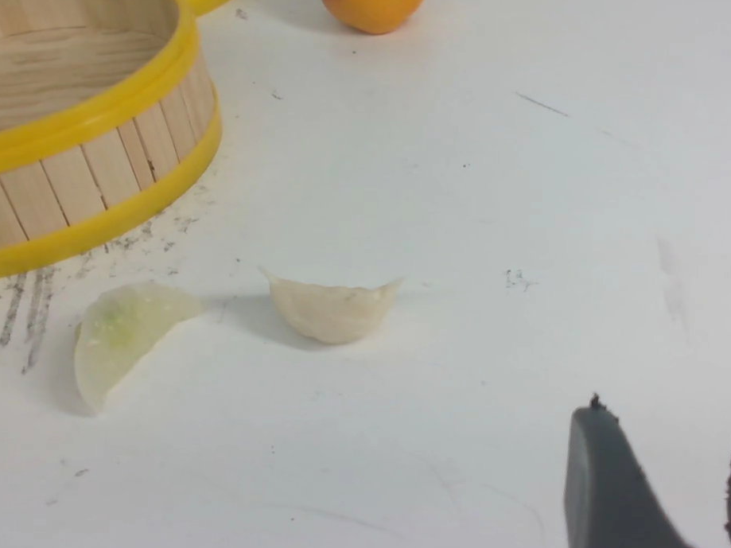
<question>Depth reading at the cream dumpling at pixel <330, 308>? Tell me briefly.</question>
<answer>Maybe 11.3in.</answer>
<question>Tell me the distance from the camera to the surface at <309, 91>. Answer in a sentence.</question>
<answer>The depth is 18.1in.</answer>
<question>Estimate how far from the lens the steamer at pixel <67, 177> is. Tell me briefly.</question>
<answer>Roughly 13.2in from the viewpoint.</answer>
<question>Let me know how far beyond the surface at <701, 317> the surface at <301, 215> sits along the viewing direction. Tell me briefly.</question>
<answer>Close to 3.0in.</answer>
<question>Estimate the true distance between the cream dumpling at pixel <330, 308> and the steamer at pixel <67, 177>. Tell me briefly.</question>
<answer>Around 5.6in.</answer>
<question>Could you estimate how far the surface at <399, 405> is from the camera? Answer in a sentence.</question>
<answer>I'd say 10.7in.</answer>
<question>How far does the camera sit from the surface at <307, 366>? Tell me briefly.</question>
<answer>About 11.4in from the camera.</answer>
